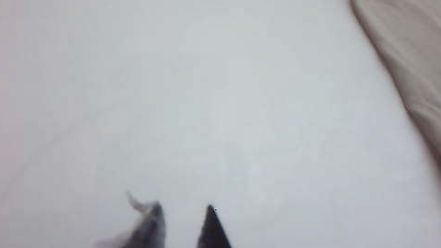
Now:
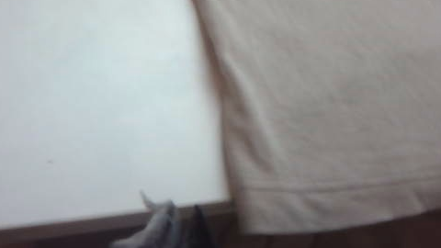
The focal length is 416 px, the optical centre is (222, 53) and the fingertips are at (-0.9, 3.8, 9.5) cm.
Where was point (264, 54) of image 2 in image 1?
out of view
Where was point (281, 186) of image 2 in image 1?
out of view
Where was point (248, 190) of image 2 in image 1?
out of view
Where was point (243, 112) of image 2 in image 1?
out of view
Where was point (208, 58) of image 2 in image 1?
out of view
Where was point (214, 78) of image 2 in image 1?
out of view
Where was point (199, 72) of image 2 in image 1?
[438, 189]
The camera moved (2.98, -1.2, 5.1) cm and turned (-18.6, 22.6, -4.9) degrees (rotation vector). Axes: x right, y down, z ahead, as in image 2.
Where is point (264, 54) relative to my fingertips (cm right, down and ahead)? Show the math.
Match in image 1: out of view, so can't triangulate
Estimated depth ≈ 26.4 cm
Right of the camera = (x - centre x) · depth / focal length = (264 - 222) · 26.4 / 416 = 2.7 cm
Down from the camera = (y - centre y) · depth / focal length = (54 - 53) · 26.4 / 416 = 0.1 cm
Offset = (right, down, depth) - fingertips = (2.7, 0.1, 26.4) - (-0.9, 3.8, 9.5) = (3.6, -3.7, 16.9) cm
If I closed now, would that point be between the fingertips? no
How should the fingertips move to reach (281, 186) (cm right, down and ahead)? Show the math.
Match in image 1: out of view, so can't triangulate
Estimated depth ≈ 21.2 cm
Right of the camera = (x - centre x) · depth / focal length = (281 - 222) · 21.2 / 416 = 3.0 cm
Down from the camera = (y - centre y) · depth / focal length = (186 - 53) · 21.2 / 416 = 6.8 cm
Offset = (right, down, depth) - fingertips = (3.0, 6.8, 21.2) - (-0.9, 3.8, 9.5) = (3.9, 3.0, 11.7) cm
If I closed now, would that point be between the fingertips? no
